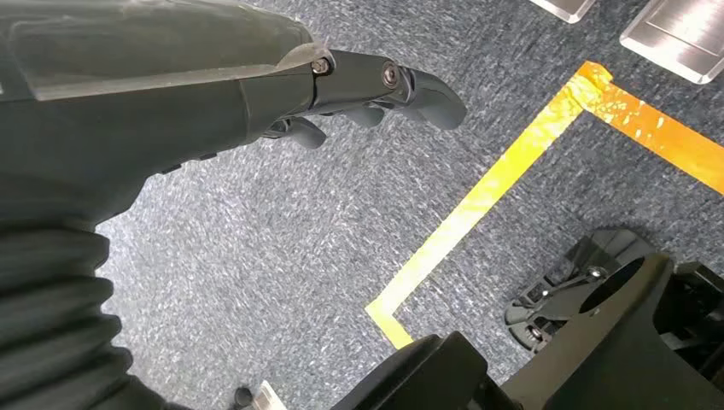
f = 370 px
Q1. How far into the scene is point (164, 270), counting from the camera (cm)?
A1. Point (164, 270) sits about 75 cm away.

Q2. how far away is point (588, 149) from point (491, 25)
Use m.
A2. I get 0.16 m.

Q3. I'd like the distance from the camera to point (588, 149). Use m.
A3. The depth is 0.34 m.

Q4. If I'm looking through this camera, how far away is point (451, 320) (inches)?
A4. I'd say 17 in.

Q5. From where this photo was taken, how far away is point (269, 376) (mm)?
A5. Its depth is about 598 mm.

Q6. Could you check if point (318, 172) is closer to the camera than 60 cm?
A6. yep

